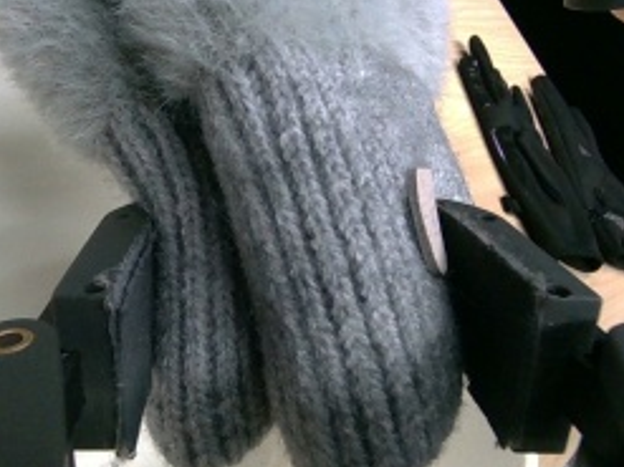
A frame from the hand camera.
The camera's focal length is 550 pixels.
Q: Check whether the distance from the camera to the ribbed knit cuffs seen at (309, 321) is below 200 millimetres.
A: Yes
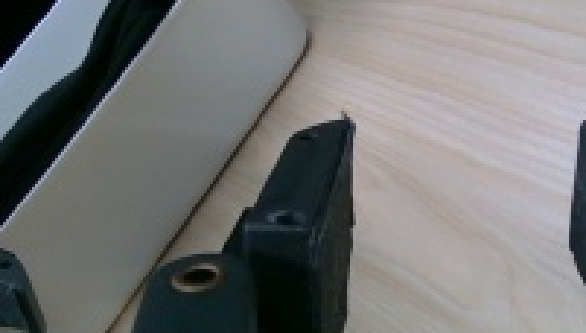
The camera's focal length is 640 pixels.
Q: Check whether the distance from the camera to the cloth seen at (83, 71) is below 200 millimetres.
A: No
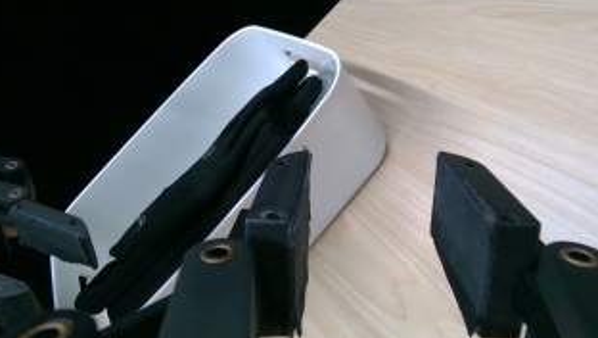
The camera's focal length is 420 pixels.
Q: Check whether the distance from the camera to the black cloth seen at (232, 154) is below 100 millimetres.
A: No
